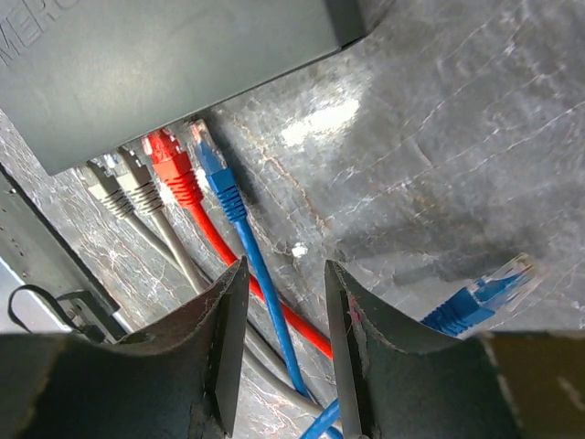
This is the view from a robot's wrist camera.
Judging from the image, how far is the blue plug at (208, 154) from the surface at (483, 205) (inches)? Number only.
4.0
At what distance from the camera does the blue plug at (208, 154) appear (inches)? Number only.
5.6
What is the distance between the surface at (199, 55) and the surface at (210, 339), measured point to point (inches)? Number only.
3.0
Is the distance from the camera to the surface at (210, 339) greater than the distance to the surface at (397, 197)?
No.
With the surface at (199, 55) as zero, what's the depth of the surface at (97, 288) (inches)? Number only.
7.2
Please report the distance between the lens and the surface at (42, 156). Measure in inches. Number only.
6.5
